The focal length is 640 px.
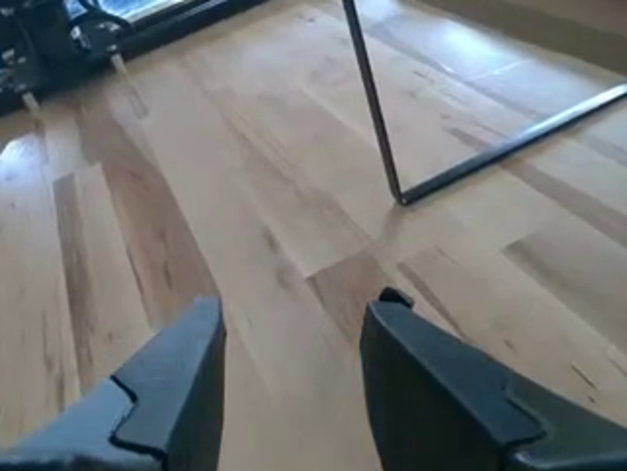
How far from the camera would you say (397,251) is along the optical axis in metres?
0.353

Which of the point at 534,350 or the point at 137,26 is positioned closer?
the point at 534,350

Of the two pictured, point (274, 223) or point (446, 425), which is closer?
point (446, 425)

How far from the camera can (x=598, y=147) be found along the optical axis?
383 millimetres

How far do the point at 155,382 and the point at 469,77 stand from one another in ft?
1.480

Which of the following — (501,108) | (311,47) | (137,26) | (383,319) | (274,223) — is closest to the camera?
(383,319)

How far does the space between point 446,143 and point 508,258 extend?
0.118m

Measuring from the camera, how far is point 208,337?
86 millimetres

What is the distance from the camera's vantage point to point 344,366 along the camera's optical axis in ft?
0.983

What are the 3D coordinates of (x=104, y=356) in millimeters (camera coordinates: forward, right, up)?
(338, -115, -67)

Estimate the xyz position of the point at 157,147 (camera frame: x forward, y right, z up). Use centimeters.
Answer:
(51.7, -13.2, 7.4)

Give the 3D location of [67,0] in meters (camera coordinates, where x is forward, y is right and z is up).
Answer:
(0.677, -0.279, 0.266)

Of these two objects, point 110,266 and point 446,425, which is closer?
point 446,425

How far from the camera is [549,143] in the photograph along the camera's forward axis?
0.397m

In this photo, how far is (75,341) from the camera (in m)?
0.353

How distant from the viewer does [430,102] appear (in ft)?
1.534

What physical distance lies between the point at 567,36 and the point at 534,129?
0.756 ft

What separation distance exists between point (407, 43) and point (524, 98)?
14.6cm

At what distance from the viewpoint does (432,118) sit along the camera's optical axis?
45.0 cm

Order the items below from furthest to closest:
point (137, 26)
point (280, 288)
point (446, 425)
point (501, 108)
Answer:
point (137, 26), point (501, 108), point (280, 288), point (446, 425)

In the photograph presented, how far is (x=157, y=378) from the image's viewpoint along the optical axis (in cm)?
7.2

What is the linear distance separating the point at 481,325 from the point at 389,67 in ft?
0.949

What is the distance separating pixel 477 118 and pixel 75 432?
41.1 cm
